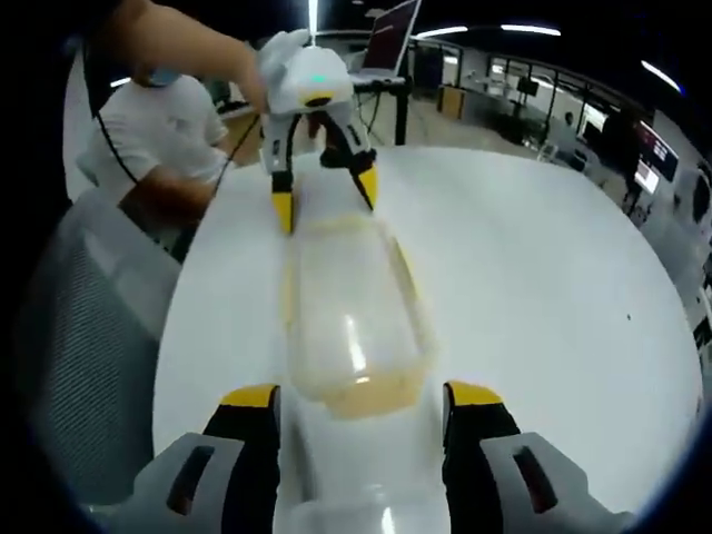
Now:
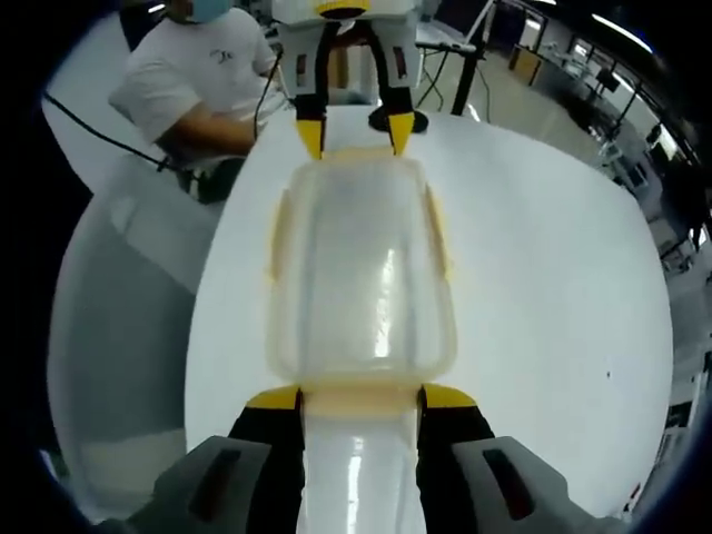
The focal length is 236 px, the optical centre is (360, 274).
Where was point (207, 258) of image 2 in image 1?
[170, 302]
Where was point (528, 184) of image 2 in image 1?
[482, 185]
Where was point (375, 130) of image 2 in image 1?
[328, 169]
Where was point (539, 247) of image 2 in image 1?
[511, 231]
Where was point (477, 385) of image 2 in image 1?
[509, 371]
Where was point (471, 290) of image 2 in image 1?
[463, 280]
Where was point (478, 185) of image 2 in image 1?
[437, 194]
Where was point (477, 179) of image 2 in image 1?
[434, 190]
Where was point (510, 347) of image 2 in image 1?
[524, 323]
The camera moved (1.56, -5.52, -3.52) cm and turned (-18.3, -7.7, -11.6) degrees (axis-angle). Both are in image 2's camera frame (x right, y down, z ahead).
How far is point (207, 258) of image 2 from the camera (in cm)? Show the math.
In image 1: (170, 302)
Lens distortion: too large to triangulate
Estimated depth ≈ 25.2 cm
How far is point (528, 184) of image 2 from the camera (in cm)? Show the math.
In image 1: (482, 185)
Lens distortion: too large to triangulate
Estimated depth ≈ 30.4 cm
